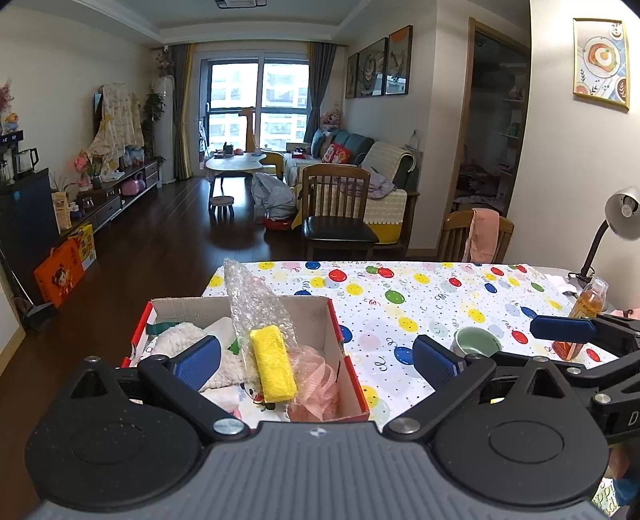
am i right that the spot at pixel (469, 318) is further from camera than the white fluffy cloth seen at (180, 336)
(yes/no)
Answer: Yes.
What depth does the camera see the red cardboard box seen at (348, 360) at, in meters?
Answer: Roughly 0.342 m from the viewpoint.
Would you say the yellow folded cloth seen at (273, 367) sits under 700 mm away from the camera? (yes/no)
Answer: Yes.
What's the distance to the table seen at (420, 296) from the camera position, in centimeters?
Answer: The depth is 65.8 cm.
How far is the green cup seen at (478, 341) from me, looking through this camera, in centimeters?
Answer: 44.6 cm.
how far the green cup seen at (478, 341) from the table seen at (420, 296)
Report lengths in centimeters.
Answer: Estimated: 22.3 cm.
